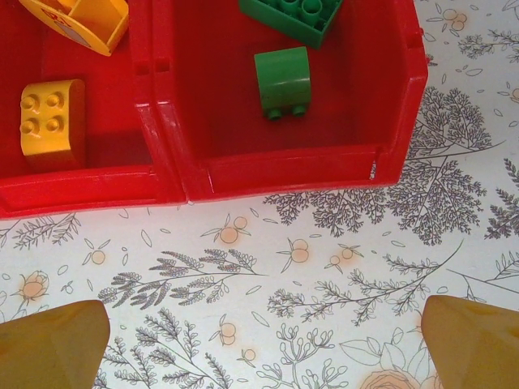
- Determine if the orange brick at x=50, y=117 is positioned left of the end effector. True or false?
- true
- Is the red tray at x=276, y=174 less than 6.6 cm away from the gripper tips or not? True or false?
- false
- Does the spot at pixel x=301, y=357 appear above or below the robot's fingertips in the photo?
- below
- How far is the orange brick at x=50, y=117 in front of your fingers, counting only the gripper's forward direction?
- roughly 13.5 cm
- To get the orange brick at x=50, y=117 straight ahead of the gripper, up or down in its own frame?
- up
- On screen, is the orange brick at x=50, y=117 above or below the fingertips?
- above
